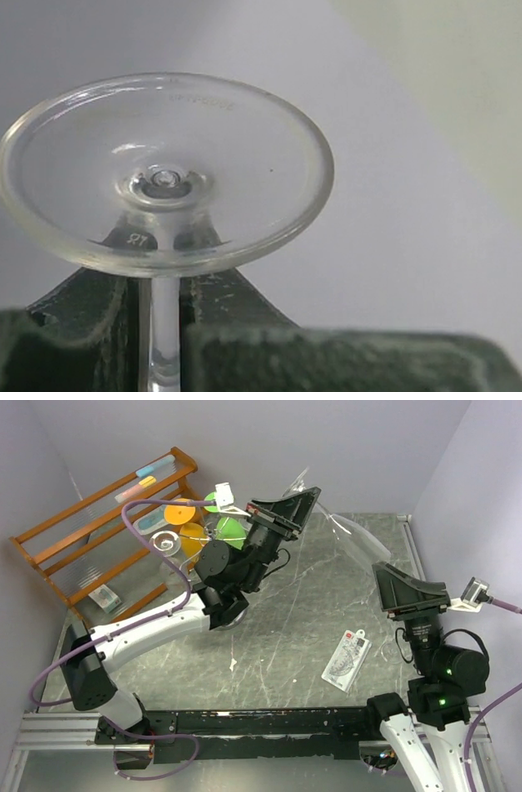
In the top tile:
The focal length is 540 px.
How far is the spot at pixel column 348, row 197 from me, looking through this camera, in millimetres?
674 millimetres.
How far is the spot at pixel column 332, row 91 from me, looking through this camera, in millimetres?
692 millimetres.
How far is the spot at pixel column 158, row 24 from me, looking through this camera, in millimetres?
672 millimetres.
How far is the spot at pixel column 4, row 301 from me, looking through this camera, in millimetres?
595 millimetres.
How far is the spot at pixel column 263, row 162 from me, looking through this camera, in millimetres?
111 millimetres.
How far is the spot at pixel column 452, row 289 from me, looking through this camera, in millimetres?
678 millimetres.
